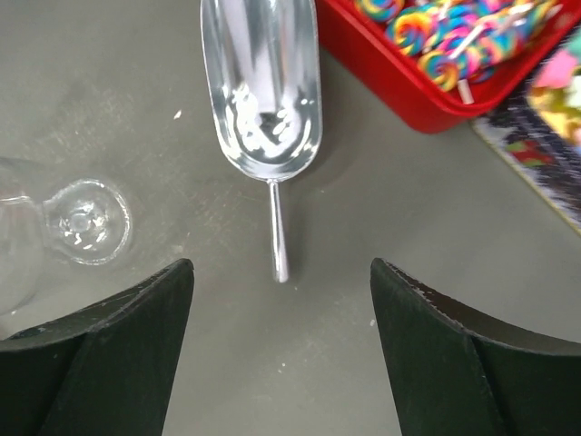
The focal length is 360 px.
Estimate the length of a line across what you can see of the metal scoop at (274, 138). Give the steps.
Physical size ~ 5.5 cm
Edge pixels: (220, 142), (320, 136)
Apparent size = sqrt((320 - 220)**2 + (142 - 136)**2) = 100 px
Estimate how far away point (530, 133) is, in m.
0.18
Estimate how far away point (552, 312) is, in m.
0.23
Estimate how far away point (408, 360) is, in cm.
10.2
